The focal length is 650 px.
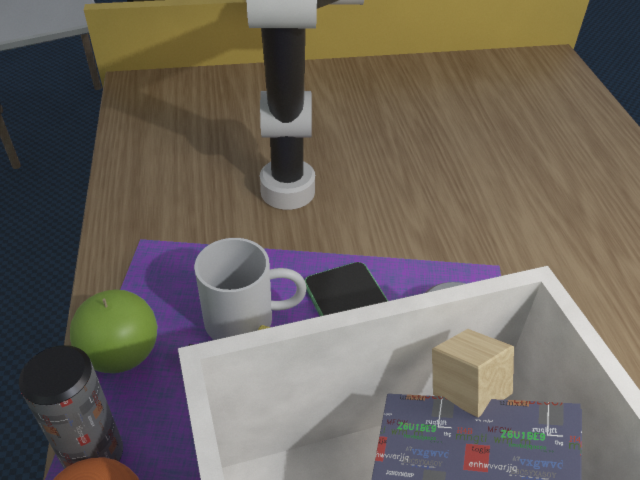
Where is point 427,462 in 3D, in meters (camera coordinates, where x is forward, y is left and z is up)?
(0.466, -0.077, -0.160)

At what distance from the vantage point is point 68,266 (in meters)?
1.95

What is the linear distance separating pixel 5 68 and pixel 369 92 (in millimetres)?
2264

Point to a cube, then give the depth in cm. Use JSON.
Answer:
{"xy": [472, 370], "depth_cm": 46.1}

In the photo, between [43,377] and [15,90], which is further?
[15,90]

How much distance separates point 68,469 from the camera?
506 millimetres

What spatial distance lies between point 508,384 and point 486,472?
71mm

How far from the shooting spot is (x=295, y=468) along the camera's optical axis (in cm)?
57.8

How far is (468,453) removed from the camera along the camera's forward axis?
0.46 m

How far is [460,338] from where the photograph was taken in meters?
0.50

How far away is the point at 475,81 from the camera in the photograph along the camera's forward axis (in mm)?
1056

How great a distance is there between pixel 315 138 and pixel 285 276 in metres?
0.34

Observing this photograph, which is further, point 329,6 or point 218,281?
point 329,6

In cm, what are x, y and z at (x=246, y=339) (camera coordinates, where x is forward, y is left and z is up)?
(47.2, 5.3, -7.2)

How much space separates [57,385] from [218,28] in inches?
27.81

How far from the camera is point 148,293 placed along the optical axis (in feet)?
2.37

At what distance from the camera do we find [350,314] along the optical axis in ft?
1.61

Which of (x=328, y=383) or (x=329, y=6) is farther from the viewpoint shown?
(x=329, y=6)
